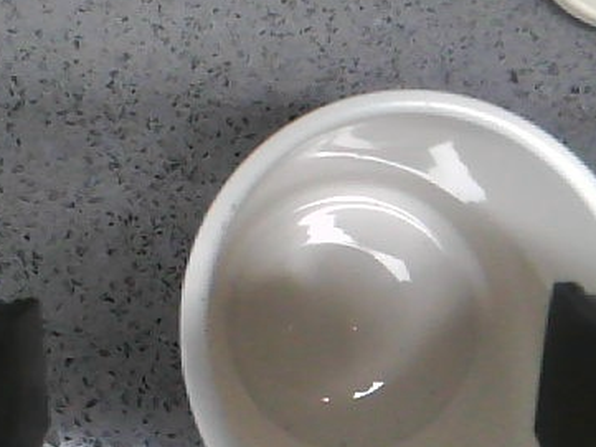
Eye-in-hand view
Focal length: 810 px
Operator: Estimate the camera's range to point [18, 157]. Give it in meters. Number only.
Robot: 0.239
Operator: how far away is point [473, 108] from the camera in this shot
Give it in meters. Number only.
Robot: 0.163
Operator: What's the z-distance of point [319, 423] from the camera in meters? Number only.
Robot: 0.237
